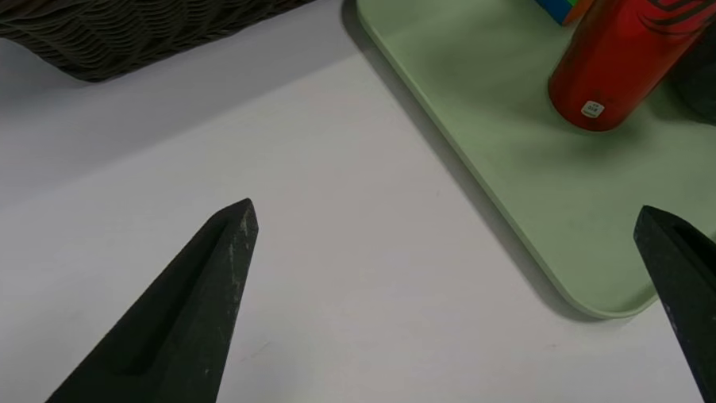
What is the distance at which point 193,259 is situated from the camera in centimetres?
10.1

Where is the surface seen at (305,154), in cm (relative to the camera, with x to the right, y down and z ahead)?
(-2.9, -2.7, 30.3)

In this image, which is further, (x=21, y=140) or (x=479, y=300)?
(x=21, y=140)

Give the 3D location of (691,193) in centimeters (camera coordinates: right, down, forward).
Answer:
(21.0, -0.6, 30.3)

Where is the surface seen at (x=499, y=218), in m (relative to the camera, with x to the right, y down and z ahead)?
(0.083, 0.010, 0.292)

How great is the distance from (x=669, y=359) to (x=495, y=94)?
0.616ft

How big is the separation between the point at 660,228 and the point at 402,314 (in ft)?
0.572

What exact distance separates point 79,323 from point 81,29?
0.456 feet

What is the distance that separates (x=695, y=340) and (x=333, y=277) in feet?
0.648

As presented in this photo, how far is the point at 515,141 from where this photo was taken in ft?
1.020

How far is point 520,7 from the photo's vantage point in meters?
0.357

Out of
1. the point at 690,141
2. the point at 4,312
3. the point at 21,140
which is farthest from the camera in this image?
the point at 690,141

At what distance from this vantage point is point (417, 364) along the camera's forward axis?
0.255 metres

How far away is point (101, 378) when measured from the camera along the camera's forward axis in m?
0.075

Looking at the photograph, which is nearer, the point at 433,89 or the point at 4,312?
the point at 4,312

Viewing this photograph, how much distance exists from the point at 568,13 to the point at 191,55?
247mm

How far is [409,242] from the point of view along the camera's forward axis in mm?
283

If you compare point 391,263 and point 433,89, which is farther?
point 433,89

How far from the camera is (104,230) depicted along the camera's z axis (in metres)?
0.278

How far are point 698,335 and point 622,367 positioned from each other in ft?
0.638

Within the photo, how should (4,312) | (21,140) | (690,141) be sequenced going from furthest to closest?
(690,141)
(21,140)
(4,312)

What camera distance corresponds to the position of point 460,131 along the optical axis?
1.021 feet

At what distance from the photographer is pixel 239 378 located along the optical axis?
249mm
